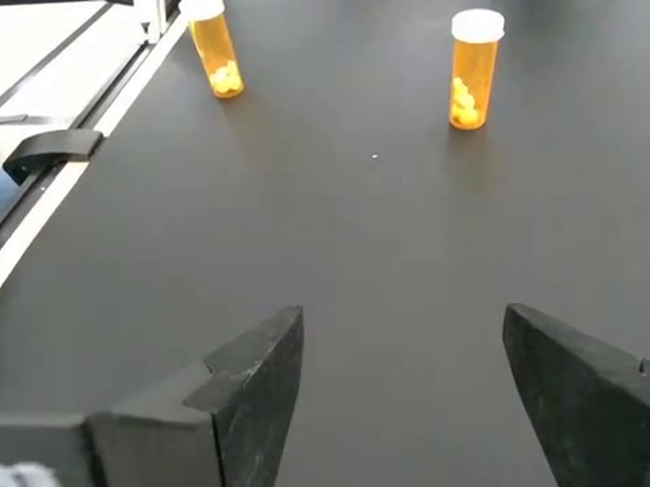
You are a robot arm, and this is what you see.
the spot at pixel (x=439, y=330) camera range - 17.9 cm
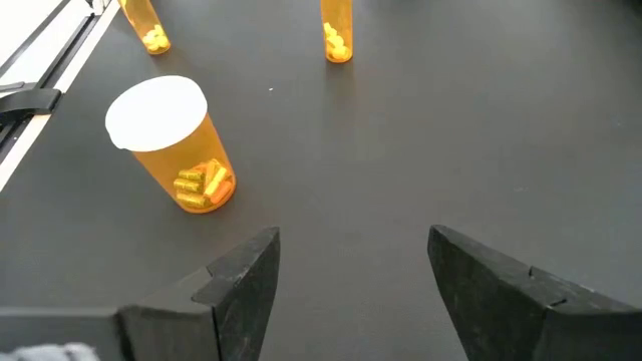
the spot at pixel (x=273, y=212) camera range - 18.9 cm
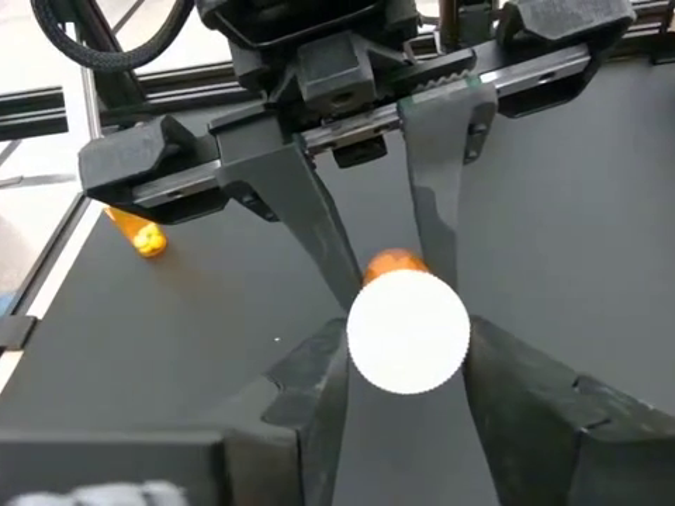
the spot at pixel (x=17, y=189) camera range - 201.5 cm
